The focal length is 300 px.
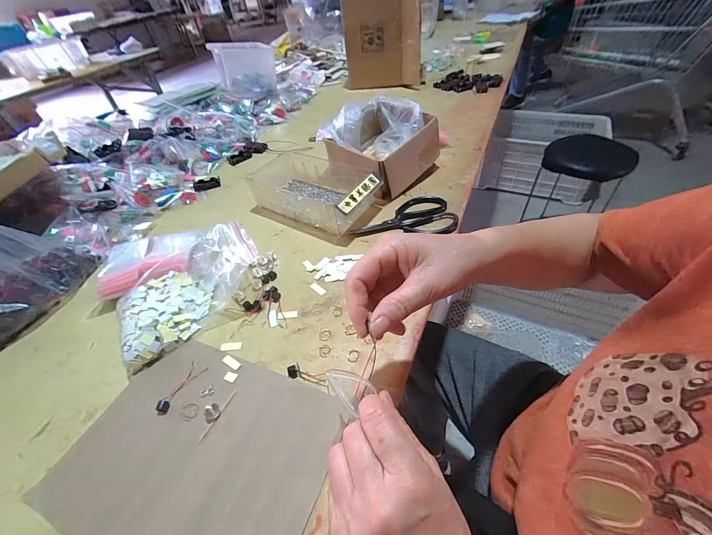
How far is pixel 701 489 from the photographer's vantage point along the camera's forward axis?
0.567ft

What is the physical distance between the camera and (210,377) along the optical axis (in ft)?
1.22

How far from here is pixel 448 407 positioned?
0.58 metres

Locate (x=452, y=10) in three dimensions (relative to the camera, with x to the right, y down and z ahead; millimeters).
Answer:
(699, -1851, 2169)

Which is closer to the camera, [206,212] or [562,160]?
[206,212]

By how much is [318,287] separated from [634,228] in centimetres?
37.4

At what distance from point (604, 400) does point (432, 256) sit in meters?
0.20

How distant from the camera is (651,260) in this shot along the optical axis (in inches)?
11.09

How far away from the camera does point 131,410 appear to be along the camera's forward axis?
13.99 inches

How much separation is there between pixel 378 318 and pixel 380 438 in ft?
0.25

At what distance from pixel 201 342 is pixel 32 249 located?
0.34 m

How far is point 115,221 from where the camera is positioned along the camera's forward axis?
0.61 metres

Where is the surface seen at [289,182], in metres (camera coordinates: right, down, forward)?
(-0.146, -0.187, 0.665)

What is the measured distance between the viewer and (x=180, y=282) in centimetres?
46.0

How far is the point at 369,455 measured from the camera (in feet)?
0.62

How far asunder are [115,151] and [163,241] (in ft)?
1.25

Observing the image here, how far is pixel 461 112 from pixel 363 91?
0.41 metres

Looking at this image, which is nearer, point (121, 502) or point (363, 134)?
point (121, 502)

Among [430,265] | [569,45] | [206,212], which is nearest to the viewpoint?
[430,265]

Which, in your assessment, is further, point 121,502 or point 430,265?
point 121,502

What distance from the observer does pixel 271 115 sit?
938 millimetres

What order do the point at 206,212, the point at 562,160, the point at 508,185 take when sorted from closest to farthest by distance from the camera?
the point at 206,212, the point at 562,160, the point at 508,185

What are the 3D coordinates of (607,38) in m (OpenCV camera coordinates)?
(1.614, -1.469, 1.928)
